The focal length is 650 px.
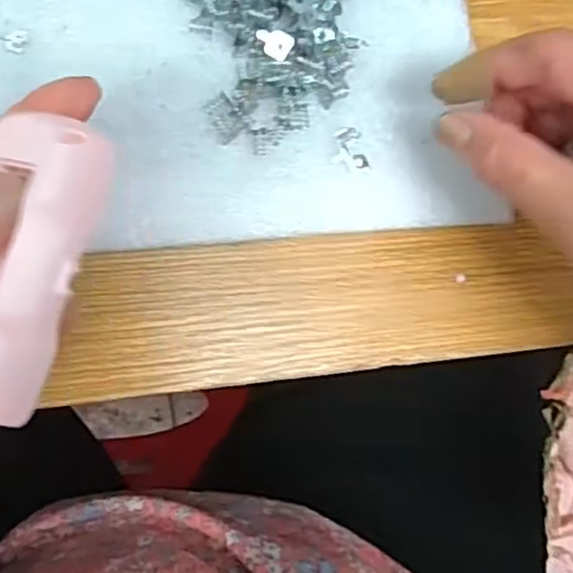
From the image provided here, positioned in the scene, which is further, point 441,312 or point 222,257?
point 441,312

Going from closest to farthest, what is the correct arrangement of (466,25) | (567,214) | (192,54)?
(567,214)
(192,54)
(466,25)

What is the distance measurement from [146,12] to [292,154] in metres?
0.089

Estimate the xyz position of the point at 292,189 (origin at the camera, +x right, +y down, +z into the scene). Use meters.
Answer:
(0.001, -0.043, 0.283)

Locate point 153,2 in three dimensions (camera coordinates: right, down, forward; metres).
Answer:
(-0.057, -0.125, 0.265)

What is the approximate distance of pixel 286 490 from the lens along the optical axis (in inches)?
19.70

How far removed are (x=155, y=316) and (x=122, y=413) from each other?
0.794 metres

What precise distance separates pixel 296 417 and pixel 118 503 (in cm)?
18.9

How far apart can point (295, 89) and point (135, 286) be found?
0.108 metres

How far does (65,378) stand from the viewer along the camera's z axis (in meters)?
0.260

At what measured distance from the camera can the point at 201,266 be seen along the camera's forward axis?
0.280m

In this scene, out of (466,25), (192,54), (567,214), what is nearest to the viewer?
(567,214)

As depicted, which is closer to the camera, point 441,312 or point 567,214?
point 567,214

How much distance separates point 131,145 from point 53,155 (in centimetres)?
10.4

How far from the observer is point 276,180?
28.0cm

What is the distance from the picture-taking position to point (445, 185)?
11.99 inches

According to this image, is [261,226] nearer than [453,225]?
Yes

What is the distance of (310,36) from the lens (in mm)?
272

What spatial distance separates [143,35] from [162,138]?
4.7 cm

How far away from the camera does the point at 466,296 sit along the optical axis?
31.7cm

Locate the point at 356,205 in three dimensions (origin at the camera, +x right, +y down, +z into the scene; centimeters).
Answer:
(2.9, -3.7, 29.3)

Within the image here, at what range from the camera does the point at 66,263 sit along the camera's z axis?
6.62 inches

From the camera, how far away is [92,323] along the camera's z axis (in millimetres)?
265
